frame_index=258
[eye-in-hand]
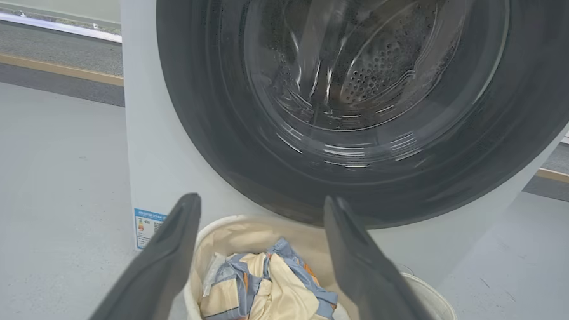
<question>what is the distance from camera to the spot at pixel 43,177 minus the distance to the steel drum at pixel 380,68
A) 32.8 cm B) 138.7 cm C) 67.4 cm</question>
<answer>A</answer>
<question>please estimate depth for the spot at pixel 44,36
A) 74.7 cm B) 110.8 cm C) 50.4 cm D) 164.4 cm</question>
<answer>B</answer>
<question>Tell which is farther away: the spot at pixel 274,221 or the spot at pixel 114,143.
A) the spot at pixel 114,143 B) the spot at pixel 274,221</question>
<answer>A</answer>
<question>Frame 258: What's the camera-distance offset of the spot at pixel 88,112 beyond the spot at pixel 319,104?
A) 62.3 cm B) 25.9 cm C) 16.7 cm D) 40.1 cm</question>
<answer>A</answer>
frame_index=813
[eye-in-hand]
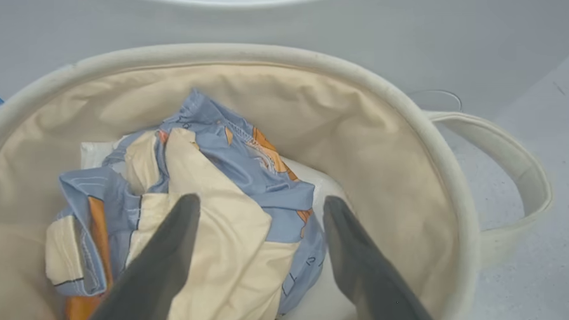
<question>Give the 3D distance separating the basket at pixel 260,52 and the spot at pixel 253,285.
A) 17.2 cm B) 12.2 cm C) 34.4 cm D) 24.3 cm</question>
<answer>A</answer>
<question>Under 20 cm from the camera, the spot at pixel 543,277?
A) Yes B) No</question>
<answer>B</answer>
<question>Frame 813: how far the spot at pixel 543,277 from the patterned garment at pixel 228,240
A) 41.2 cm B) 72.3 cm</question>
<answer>A</answer>
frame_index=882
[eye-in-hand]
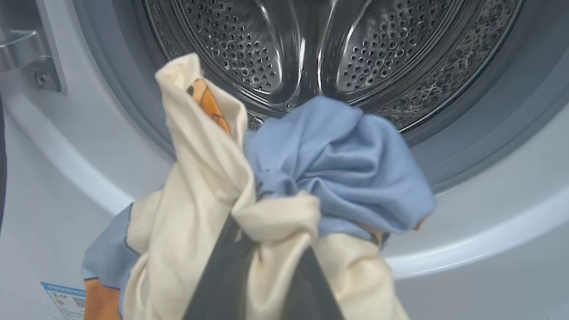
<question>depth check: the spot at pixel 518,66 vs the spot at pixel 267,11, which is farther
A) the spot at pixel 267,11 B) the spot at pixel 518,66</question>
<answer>A</answer>
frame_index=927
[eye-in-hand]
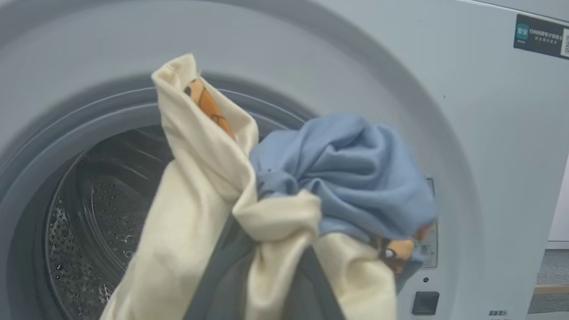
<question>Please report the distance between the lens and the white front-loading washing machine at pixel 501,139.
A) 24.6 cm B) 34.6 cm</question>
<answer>A</answer>
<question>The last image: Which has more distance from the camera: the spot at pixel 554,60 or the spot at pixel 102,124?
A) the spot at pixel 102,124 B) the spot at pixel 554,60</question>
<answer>B</answer>
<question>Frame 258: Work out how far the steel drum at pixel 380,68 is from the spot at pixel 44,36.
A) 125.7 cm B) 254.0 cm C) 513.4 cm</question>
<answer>A</answer>
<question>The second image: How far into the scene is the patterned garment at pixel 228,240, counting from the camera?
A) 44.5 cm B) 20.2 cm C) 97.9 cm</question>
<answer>B</answer>
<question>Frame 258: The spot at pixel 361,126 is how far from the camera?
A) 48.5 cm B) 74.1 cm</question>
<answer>A</answer>
